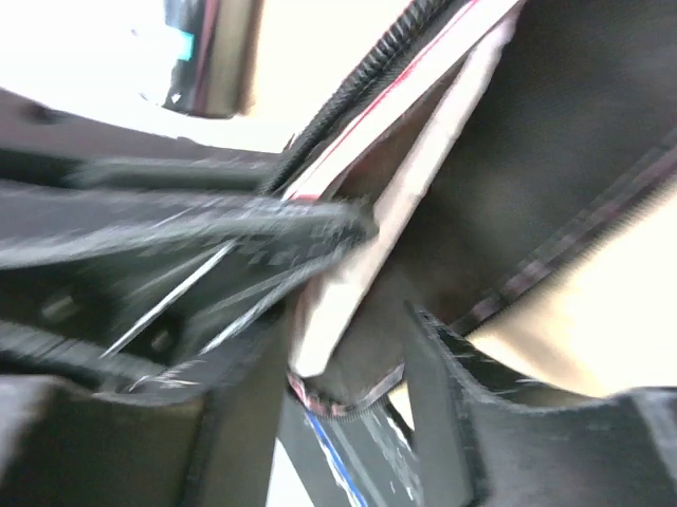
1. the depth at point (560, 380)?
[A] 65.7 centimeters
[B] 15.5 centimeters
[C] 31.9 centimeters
B
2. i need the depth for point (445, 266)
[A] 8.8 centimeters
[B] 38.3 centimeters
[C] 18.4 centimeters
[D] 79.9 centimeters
C
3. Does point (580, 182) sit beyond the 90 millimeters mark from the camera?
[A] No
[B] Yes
B
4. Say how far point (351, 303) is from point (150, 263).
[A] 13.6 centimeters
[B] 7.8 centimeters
B
